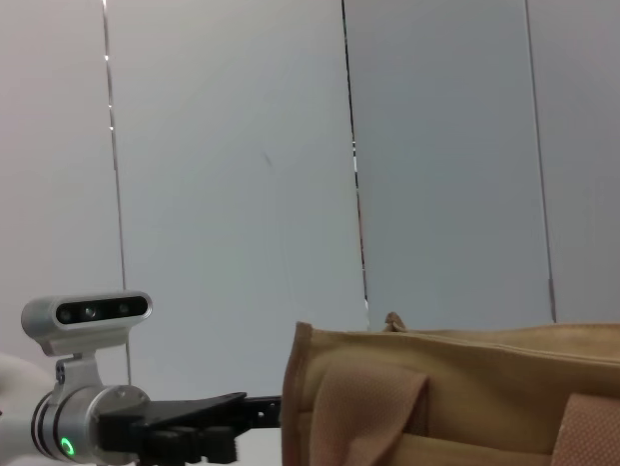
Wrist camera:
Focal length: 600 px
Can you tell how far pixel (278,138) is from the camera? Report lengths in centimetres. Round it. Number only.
100

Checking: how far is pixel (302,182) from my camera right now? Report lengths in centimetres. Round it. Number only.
102

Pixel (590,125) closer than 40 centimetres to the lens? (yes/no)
no

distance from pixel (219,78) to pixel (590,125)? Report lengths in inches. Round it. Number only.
22

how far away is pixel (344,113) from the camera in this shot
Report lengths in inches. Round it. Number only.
42

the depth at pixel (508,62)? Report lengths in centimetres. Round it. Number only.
75

